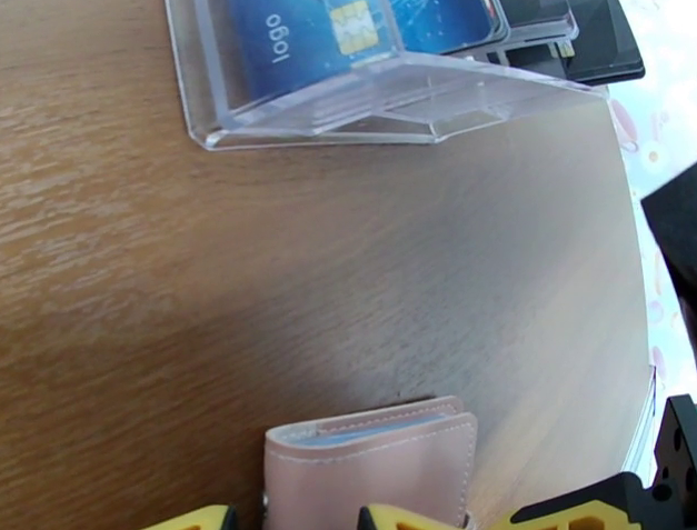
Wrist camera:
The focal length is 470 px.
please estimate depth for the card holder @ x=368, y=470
Roughly 3.6 inches.
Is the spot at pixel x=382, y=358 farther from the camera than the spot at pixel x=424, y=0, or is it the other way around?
The spot at pixel x=382, y=358, by depth.
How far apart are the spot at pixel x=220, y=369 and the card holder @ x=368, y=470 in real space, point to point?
They're about 1.5 inches apart.
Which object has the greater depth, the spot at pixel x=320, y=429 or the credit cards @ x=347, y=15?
The spot at pixel x=320, y=429 is further away.
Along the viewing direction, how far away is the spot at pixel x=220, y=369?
The spot at pixel x=220, y=369 sits about 3.6 inches away.
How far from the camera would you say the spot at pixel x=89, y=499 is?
It's about 2.7 inches away.
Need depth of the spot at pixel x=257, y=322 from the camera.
It's about 3.9 inches away.
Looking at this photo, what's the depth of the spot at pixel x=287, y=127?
The camera is 4.1 inches from the spot at pixel x=287, y=127.
